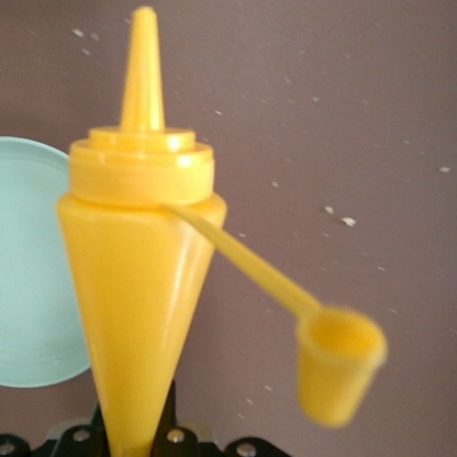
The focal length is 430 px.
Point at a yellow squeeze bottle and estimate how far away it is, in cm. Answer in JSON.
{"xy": [138, 262], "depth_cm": 8.8}
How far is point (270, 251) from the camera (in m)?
0.337
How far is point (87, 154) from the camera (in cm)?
8.8
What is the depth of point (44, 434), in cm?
38.3
